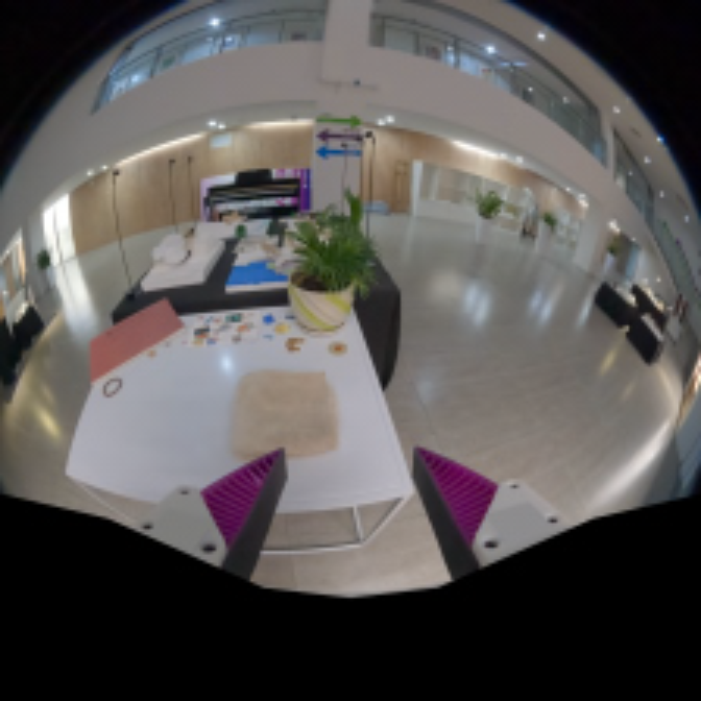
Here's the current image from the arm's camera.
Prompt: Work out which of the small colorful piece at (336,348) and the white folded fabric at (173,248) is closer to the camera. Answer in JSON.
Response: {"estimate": "small colorful piece"}

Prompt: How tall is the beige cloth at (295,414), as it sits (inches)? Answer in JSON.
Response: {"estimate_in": 1.3}

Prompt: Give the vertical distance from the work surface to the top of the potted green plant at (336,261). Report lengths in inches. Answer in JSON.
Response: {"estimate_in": 11.7}

